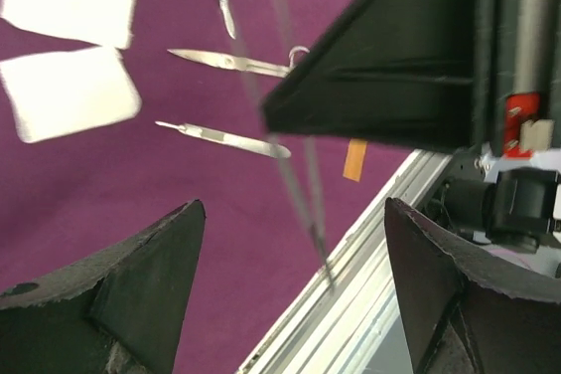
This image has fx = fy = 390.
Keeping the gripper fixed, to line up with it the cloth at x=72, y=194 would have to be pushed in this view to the right.
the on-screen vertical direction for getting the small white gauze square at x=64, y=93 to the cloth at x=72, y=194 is down
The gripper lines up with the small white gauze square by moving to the left.
